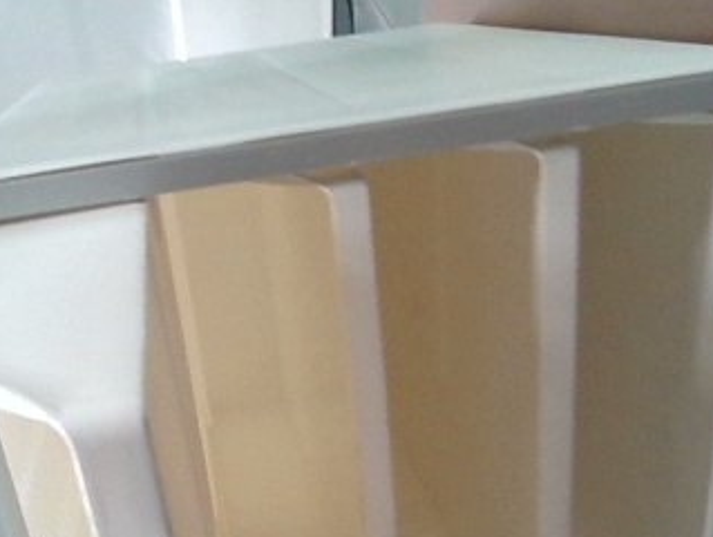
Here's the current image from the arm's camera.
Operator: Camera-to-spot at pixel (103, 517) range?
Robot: Approximately 13.4 cm
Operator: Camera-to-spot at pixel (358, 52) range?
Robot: Approximately 45.9 cm
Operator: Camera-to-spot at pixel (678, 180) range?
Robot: Approximately 32.7 cm
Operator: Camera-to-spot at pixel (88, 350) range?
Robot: Approximately 15.2 cm
